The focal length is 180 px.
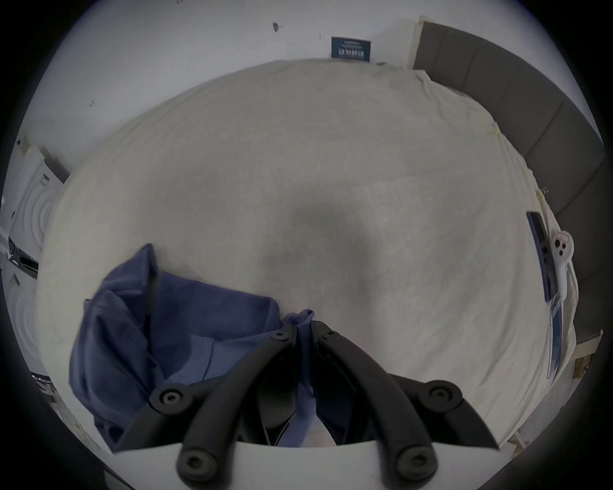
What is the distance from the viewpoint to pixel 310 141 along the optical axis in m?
0.196

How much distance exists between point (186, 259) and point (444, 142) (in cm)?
37.5

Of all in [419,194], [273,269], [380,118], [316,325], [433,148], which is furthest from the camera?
[380,118]

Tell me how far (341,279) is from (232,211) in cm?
11.6

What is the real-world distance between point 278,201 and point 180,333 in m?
0.152

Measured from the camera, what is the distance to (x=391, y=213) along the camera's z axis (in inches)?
6.18

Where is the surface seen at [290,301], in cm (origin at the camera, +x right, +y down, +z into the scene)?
(-1.3, 4.2, 13.3)

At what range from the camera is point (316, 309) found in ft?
0.426

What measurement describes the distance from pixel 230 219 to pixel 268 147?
0.103 m

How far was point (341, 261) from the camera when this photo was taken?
0.143 m

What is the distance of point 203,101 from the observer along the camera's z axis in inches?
11.75

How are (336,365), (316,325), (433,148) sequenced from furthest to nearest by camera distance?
(433,148)
(316,325)
(336,365)

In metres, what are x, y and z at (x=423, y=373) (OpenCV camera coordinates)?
(0.097, 0.106, 0.105)

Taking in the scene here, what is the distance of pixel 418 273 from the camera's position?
0.136 metres

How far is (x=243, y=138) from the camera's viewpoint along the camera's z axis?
20.6cm

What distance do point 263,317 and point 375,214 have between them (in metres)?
0.130

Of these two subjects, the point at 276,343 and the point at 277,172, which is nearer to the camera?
the point at 276,343

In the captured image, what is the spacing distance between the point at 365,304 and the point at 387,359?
49 millimetres

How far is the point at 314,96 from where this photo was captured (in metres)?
0.255

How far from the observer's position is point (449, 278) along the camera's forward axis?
13.2cm

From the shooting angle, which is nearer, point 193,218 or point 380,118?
point 193,218

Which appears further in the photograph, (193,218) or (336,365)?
(193,218)

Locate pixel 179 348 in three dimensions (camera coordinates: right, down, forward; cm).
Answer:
(-11.4, 9.2, 11.9)
